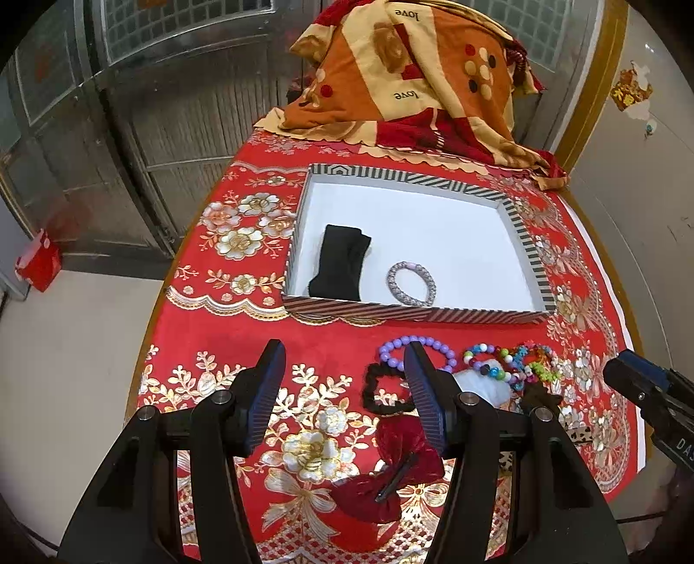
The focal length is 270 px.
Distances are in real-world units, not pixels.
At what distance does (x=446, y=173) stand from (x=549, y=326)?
331mm

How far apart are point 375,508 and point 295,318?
20.5cm

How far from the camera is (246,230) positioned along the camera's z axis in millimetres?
338

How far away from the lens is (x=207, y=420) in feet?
0.207

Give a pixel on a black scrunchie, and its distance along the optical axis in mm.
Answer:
(382,392), 238 mm

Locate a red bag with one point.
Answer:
(39, 262)

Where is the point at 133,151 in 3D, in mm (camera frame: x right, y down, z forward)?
(-849, -534, 730)

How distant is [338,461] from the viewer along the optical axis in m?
0.200

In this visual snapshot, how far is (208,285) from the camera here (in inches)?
11.29

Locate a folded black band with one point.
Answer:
[341, 267]

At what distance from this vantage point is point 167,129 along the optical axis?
694mm

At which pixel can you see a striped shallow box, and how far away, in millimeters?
(416,313), 259 millimeters

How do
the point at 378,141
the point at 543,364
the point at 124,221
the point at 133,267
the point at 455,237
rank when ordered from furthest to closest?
the point at 133,267 → the point at 124,221 → the point at 378,141 → the point at 455,237 → the point at 543,364

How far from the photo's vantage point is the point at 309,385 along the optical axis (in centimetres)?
23.8

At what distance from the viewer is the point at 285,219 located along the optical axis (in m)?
0.352

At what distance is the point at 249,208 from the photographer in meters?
0.362

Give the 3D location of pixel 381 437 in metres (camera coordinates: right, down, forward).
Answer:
(0.035, 0.139, 0.212)

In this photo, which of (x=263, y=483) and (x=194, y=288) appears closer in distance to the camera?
(x=263, y=483)

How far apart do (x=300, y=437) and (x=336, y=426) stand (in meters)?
0.034

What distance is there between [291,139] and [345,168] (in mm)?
201

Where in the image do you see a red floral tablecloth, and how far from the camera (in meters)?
(318, 394), 0.234 meters

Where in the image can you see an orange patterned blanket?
[412, 82]

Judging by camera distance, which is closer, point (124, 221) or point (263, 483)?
point (263, 483)
